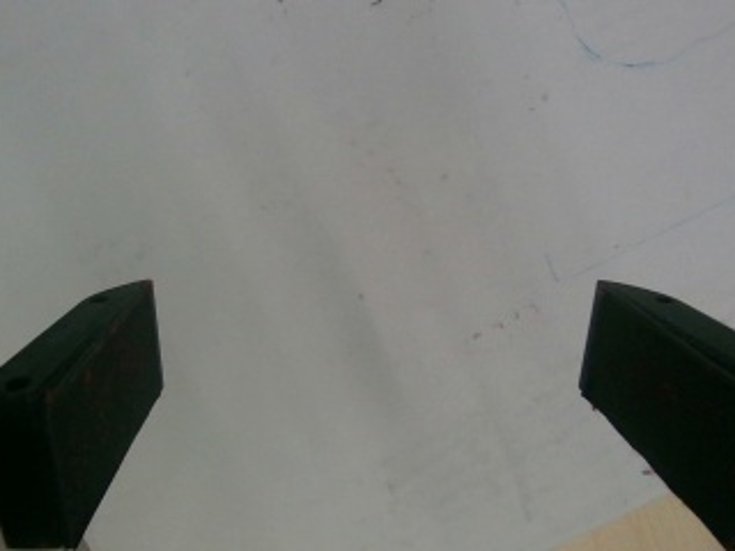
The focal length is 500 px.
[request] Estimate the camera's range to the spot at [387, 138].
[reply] The spot at [387, 138] sits about 223 millimetres away.
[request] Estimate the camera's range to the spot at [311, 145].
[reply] The spot at [311, 145] sits about 218 millimetres away.
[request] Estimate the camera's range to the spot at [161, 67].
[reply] The spot at [161, 67] sits about 206 millimetres away.
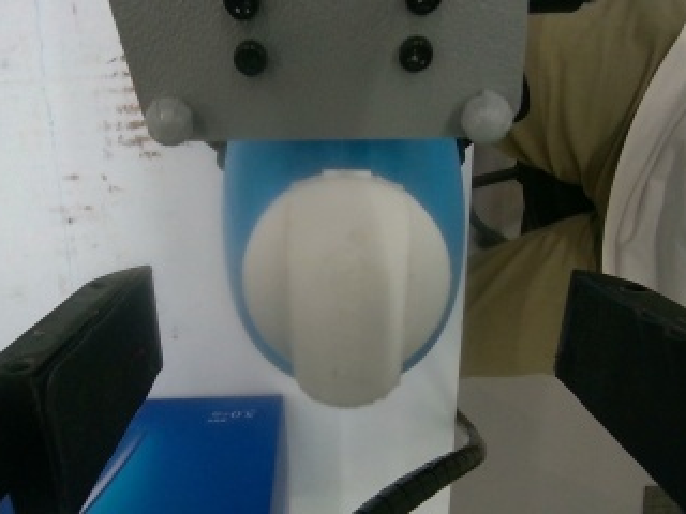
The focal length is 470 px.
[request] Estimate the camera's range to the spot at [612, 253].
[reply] The spot at [612, 253] sits about 432 millimetres away.
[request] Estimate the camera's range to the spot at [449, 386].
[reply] The spot at [449, 386] sits about 377 millimetres away.
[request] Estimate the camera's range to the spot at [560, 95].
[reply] The spot at [560, 95] sits about 443 millimetres away.
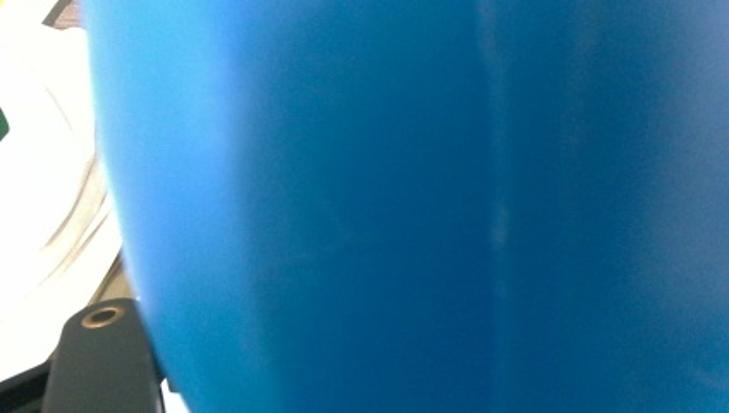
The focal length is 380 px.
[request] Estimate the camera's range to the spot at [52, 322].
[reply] The spot at [52, 322] sits about 267 millimetres away.
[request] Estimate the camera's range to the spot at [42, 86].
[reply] The spot at [42, 86] sits about 309 millimetres away.
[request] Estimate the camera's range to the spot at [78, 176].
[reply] The spot at [78, 176] sits about 292 millimetres away.
